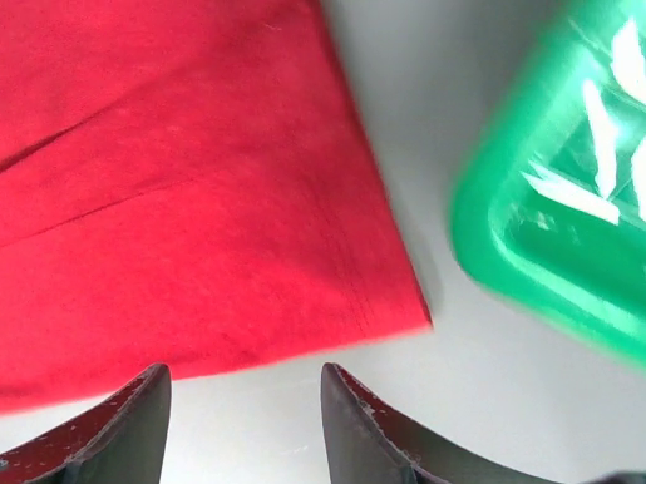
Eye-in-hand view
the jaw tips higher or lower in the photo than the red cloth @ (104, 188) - Lower.
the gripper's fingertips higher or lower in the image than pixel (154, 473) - Higher.
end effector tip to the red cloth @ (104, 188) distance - 4 in.
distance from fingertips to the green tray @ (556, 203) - 4 in.
